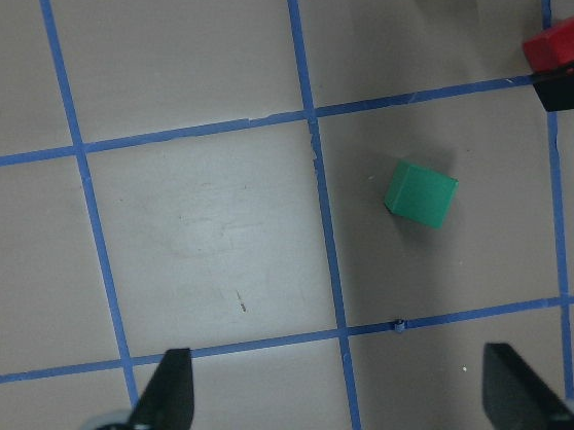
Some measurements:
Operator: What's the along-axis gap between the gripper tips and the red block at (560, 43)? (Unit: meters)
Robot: I'd say 0.274 meters.
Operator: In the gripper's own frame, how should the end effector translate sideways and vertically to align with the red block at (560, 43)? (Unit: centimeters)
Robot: Shift 21.9 centimeters to the right and 15.4 centimeters up.
